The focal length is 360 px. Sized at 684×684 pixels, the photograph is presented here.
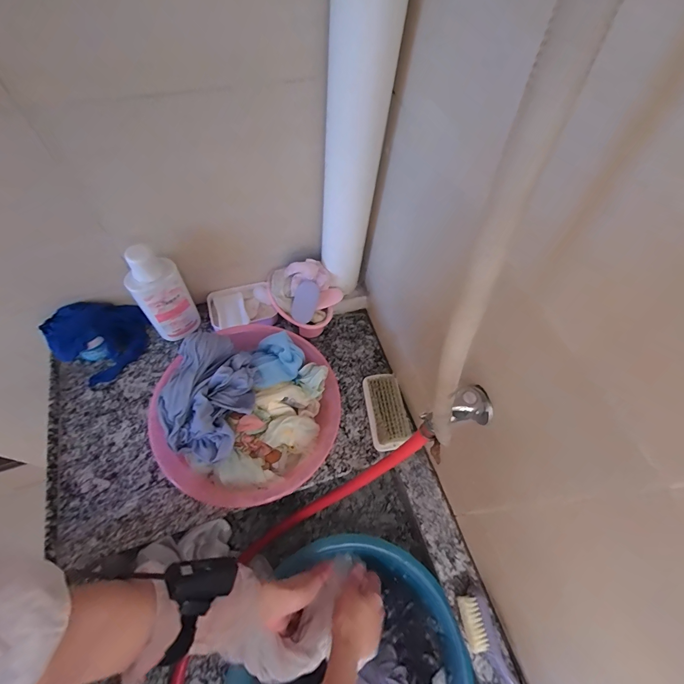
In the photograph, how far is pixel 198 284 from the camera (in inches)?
26.99

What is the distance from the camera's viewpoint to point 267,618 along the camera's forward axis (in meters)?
0.451

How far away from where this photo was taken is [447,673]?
0.547 metres

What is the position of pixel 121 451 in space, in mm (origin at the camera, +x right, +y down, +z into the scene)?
(-363, 180, 589)

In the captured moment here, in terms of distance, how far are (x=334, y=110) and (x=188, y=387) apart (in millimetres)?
411

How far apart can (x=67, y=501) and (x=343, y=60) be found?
2.329 feet

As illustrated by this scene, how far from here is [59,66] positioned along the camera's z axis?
42.5 centimetres

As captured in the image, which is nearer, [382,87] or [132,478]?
[382,87]

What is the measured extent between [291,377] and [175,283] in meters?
0.246

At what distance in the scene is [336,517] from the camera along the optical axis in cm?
72.0

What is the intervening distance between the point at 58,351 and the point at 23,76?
393 millimetres

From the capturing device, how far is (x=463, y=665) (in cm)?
54.0

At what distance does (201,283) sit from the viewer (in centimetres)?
68.6

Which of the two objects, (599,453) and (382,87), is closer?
(599,453)

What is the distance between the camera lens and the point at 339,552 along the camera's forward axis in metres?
0.589

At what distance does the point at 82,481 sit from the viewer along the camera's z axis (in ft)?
1.846

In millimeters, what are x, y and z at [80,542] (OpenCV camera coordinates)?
(-386, 296, 527)

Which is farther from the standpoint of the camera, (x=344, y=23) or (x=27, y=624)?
(x=344, y=23)

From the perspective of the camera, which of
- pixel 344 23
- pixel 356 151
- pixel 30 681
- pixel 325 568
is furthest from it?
pixel 325 568

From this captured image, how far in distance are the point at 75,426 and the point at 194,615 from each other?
39.7 cm

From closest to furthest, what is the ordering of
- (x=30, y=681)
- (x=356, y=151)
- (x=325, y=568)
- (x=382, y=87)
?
1. (x=30, y=681)
2. (x=382, y=87)
3. (x=356, y=151)
4. (x=325, y=568)

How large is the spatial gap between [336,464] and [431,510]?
0.174 meters

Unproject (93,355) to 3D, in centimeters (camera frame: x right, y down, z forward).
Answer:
(-44.5, 2.5, 64.0)
